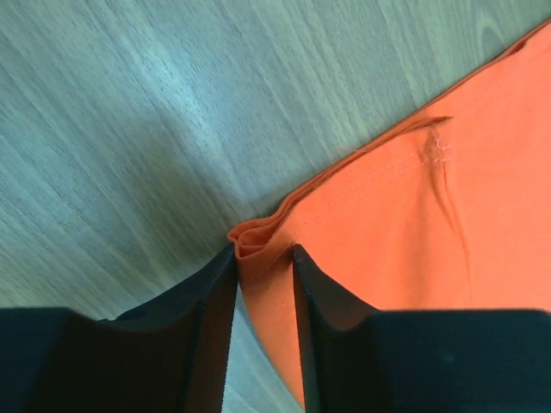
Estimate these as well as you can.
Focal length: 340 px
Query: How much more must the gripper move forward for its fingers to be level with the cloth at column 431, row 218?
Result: 3.4 cm
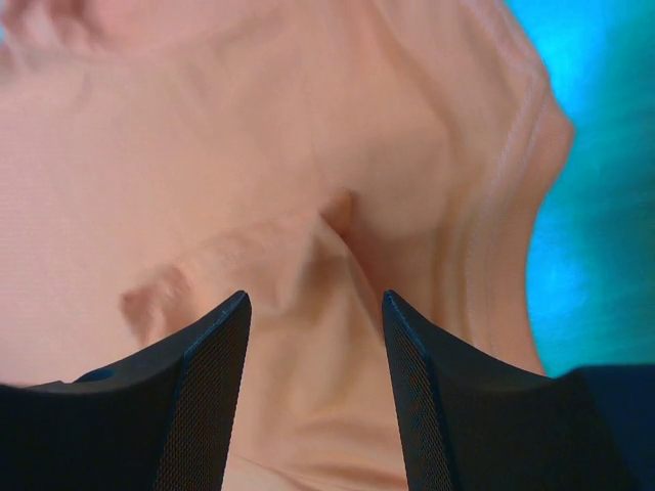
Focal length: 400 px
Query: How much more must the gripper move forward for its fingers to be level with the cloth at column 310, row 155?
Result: 7.3 cm
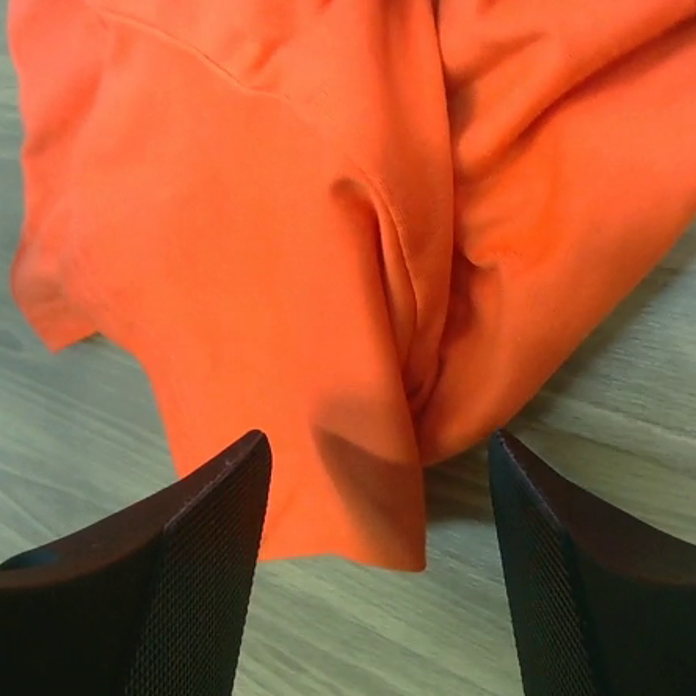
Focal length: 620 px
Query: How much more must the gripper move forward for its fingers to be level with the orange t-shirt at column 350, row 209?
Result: 2.6 cm
